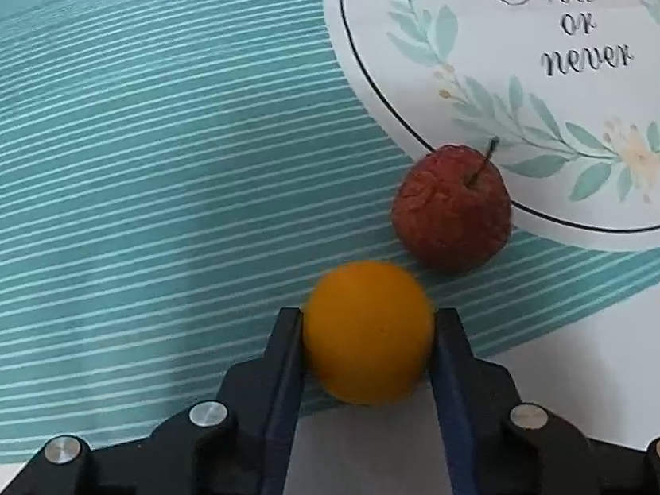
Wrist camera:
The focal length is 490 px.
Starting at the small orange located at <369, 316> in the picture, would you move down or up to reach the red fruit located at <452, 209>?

up

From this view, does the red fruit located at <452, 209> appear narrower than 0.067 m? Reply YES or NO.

YES

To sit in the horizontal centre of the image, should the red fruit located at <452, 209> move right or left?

left

